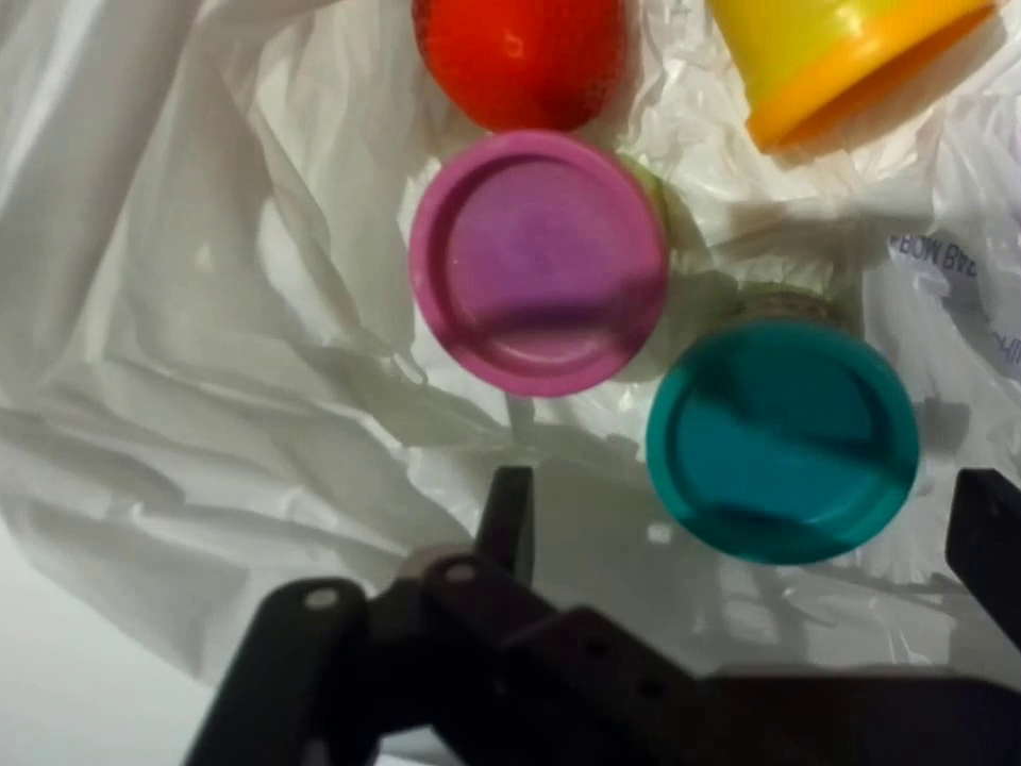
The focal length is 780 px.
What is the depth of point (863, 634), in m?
0.19
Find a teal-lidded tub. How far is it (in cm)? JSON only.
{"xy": [784, 440], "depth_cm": 15.2}
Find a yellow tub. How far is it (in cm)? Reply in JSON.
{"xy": [829, 54], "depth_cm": 13.1}
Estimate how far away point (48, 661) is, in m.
0.32
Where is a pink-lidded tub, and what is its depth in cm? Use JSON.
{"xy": [540, 260], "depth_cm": 15.1}
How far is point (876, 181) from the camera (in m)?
0.16
